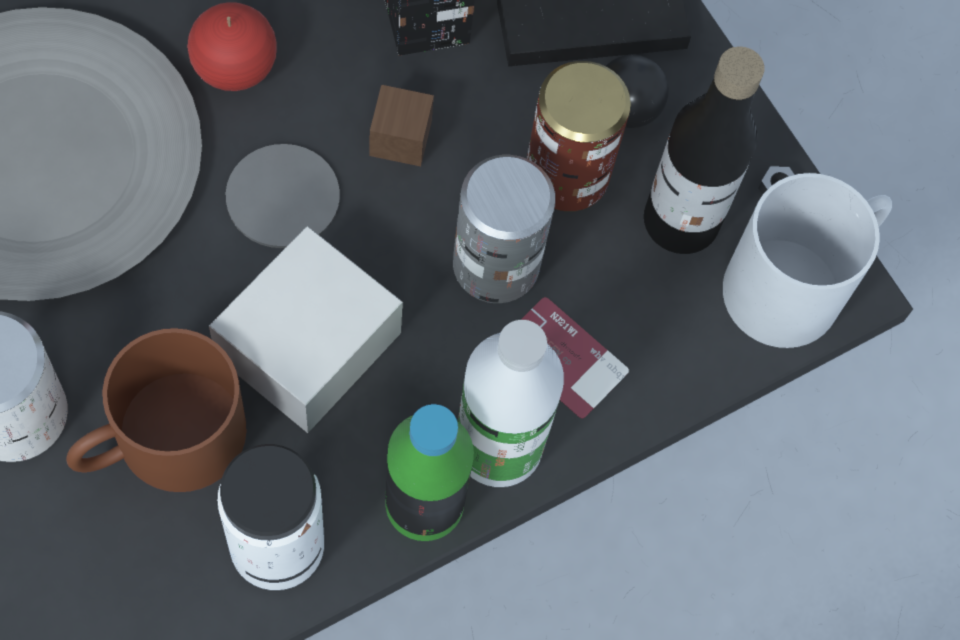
- the jar at (272,516) camera distance (m): 1.11
- depth at the box at (307,328) (m): 1.25
- farther target (the bottle at (706,157), the spot at (855,492)): spot at (855,492)
- the mug at (807,249) camera distance (m): 1.36
- the spot at (851,162) range from camera (m): 2.11
